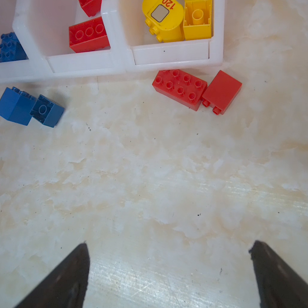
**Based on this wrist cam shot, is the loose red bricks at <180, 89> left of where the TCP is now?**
no

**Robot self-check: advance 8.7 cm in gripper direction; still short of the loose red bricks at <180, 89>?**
yes

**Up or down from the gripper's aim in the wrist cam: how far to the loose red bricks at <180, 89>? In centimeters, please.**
up: 3.1 cm

